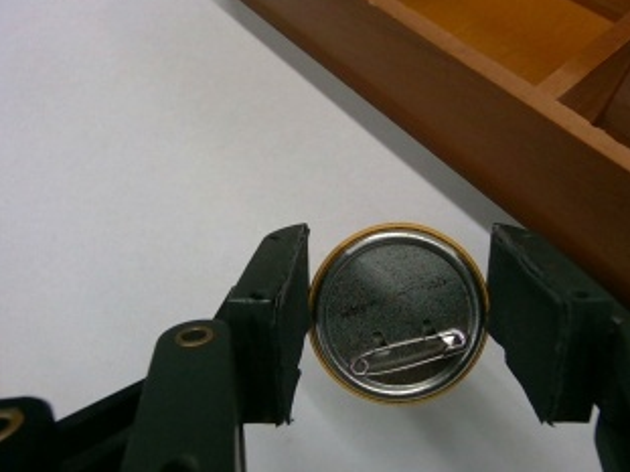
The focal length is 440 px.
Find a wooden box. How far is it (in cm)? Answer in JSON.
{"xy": [596, 96], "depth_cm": 14.9}
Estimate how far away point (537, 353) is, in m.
0.076
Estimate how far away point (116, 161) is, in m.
0.187
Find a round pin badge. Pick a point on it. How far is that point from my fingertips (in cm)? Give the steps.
Where the fingertips would meet: at (396, 262), depth ≈ 11.2 cm
Round pin badge: at (400, 294), depth ≈ 9.3 cm
Forward = object depth - fingertip depth = 9.3 - 11.2 = -1.9 cm
Right of the fingertips ≈ -0.1 cm
Down from the fingertips ≈ 0.5 cm
Distance = √(forward² + right² + down²) = √((-1.9)² + (-0.1)² + 0.5²) = 2.0 cm
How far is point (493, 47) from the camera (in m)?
0.204
